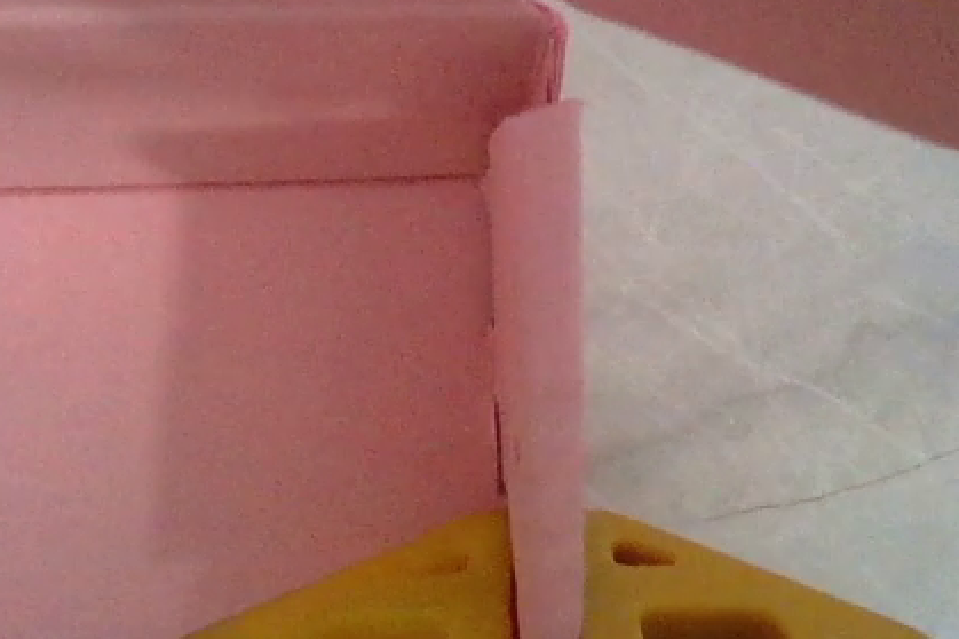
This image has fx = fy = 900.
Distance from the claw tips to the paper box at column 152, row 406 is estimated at 2.0 in.
